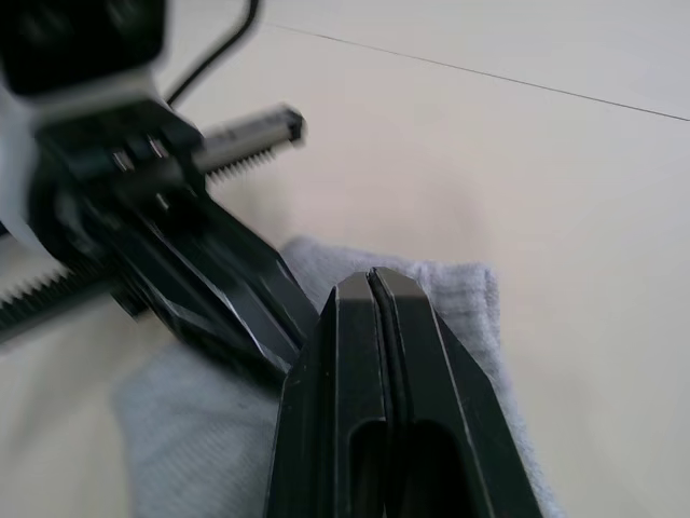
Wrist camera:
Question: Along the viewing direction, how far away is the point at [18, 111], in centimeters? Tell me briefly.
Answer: The point at [18, 111] appears at a camera distance of 10.9 cm.

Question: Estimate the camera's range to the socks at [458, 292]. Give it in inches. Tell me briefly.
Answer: Looking through the camera, the socks at [458, 292] is about 3.8 in away.

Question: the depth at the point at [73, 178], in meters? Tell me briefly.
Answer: The camera is separated from the point at [73, 178] by 0.106 m.

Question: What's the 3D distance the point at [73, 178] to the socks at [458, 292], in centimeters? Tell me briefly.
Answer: The 3D distance between the point at [73, 178] and the socks at [458, 292] comes to 10.0 cm.

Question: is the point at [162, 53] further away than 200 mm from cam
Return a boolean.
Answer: false

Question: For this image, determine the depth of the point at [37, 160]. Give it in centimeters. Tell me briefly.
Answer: In camera coordinates, the point at [37, 160] has a depth of 11.3 cm.

